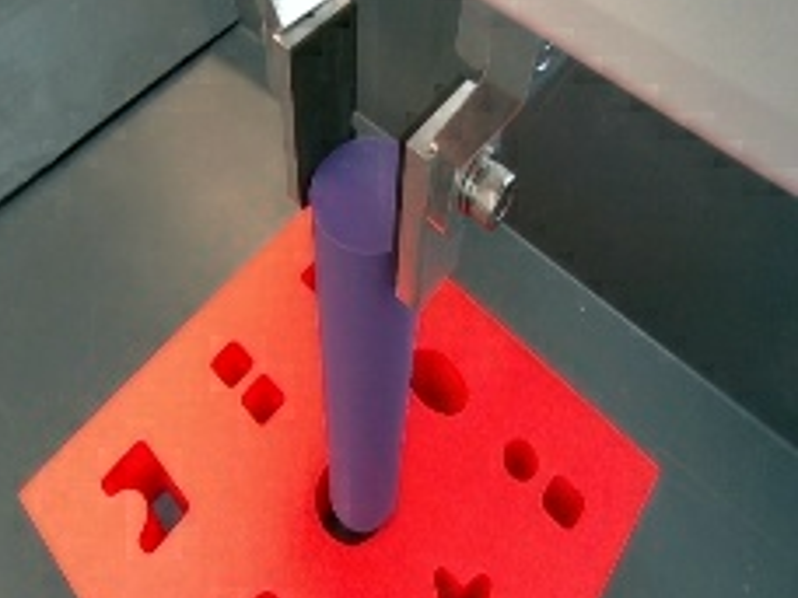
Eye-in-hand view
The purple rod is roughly 26 millimeters across.
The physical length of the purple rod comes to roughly 144 millimeters.
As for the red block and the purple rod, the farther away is the red block.
